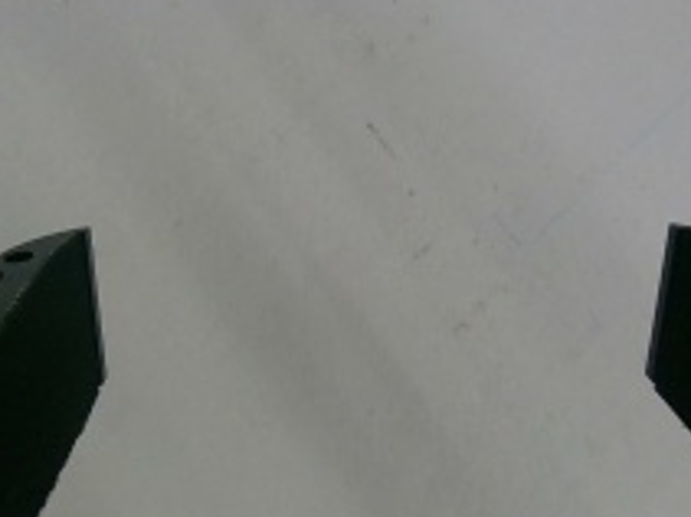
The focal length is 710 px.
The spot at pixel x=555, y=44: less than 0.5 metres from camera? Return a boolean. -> True
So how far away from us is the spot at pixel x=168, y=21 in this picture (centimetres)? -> About 23.2 centimetres
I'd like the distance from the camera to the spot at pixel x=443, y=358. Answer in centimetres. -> About 24.1 centimetres
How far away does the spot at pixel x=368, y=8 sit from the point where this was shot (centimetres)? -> About 24.3 centimetres
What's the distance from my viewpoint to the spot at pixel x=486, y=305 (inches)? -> About 9.6 inches
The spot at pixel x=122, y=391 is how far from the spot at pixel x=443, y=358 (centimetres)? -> About 10.5 centimetres
